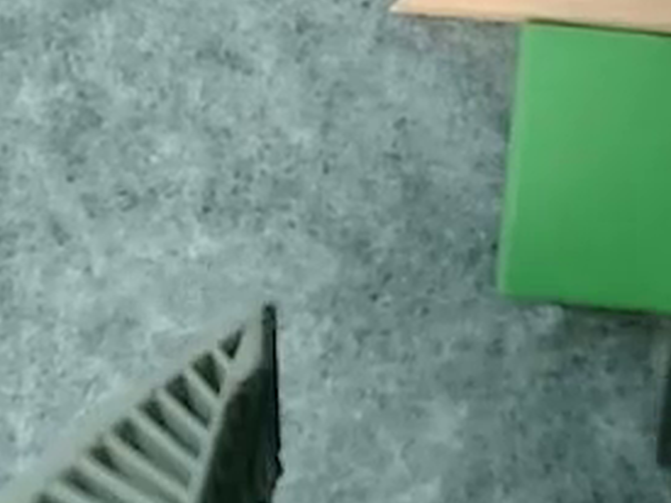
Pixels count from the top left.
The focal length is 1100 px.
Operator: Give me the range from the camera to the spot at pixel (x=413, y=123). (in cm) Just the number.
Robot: 14.0
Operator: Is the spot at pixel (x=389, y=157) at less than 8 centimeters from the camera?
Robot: no
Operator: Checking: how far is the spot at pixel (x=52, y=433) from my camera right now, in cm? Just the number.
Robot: 14.6
